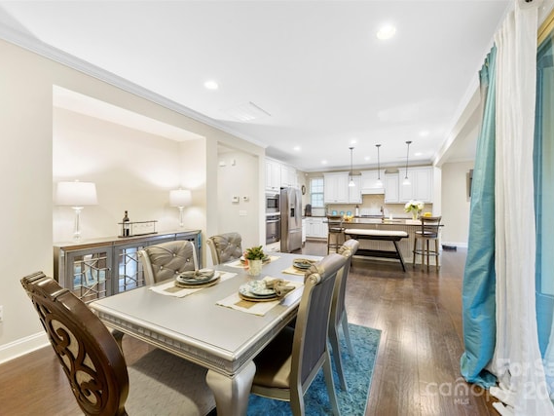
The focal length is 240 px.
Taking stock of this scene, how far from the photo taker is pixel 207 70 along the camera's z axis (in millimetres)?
2458

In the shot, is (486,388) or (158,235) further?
(158,235)

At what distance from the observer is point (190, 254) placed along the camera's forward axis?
6.99ft

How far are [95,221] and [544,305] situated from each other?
4.30 meters

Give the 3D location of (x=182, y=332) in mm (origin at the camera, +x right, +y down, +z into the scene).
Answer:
(-396, 527, 1019)

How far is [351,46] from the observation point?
2.01 meters

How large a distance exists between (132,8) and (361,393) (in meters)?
3.10

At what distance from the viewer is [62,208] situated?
2.82 meters

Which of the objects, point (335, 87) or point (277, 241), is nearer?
point (335, 87)

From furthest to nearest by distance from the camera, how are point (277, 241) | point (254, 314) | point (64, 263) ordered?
point (277, 241)
point (64, 263)
point (254, 314)

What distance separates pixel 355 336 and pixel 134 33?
3287 mm

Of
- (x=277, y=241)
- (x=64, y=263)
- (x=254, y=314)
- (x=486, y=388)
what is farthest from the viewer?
(x=277, y=241)

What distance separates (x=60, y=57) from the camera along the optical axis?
89.6 inches

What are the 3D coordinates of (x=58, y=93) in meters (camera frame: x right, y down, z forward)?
(-2.12, -1.12, 2.41)

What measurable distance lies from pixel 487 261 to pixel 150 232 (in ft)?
12.8

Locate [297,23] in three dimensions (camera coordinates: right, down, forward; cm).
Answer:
(16, -139, 179)

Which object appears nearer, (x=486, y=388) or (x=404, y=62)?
(x=486, y=388)

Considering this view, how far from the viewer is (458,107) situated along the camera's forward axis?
10.2 feet

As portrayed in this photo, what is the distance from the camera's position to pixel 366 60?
86.7 inches

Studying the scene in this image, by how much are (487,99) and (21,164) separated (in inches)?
150

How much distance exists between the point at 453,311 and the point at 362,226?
2464 millimetres

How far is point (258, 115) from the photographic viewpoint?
3.56 m

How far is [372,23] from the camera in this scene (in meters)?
1.76
